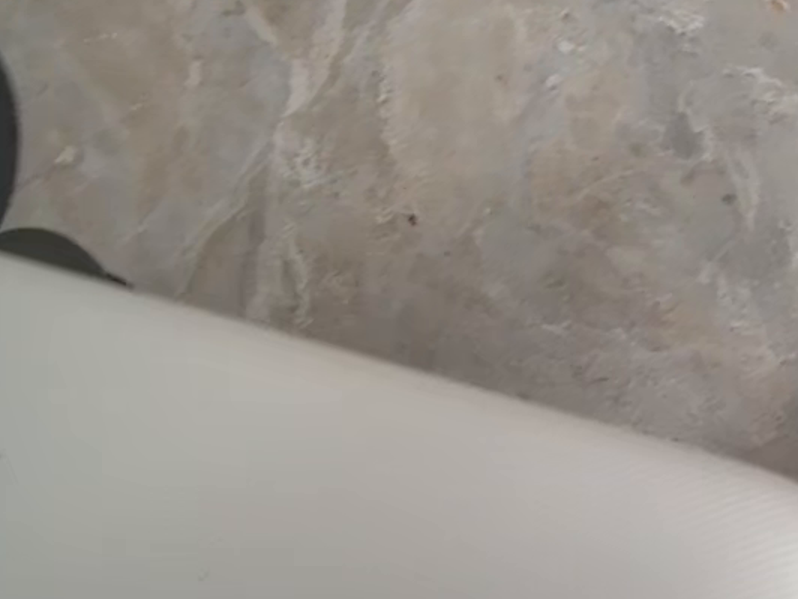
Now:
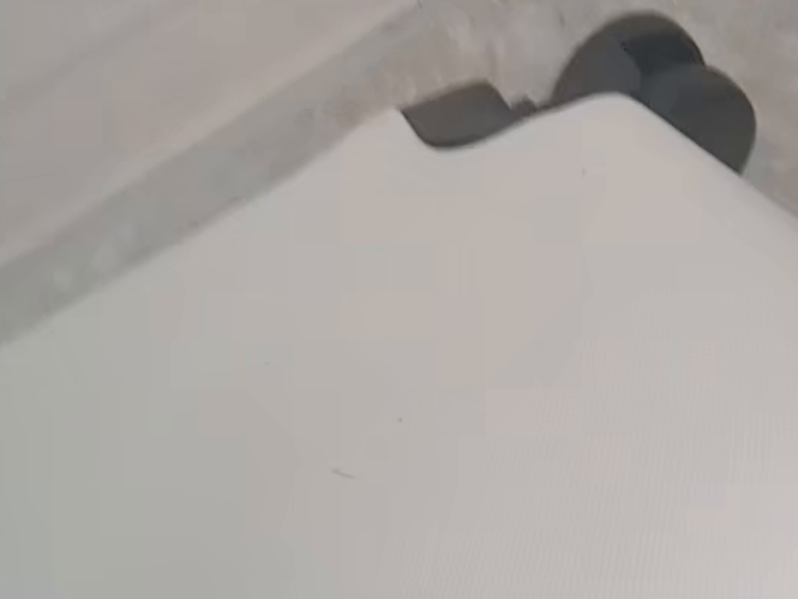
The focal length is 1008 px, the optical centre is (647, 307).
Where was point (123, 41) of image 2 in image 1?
out of view
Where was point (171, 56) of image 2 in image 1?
out of view
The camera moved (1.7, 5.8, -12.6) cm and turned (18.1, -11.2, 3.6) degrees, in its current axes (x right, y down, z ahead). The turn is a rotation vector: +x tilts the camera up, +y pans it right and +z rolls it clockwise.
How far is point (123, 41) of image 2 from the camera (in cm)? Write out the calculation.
In image 1: out of view, so can't triangulate
Depth by eye ≈ 59.0 cm
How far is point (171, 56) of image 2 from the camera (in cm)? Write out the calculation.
In image 1: out of view, so can't triangulate
Depth by eye ≈ 61.3 cm
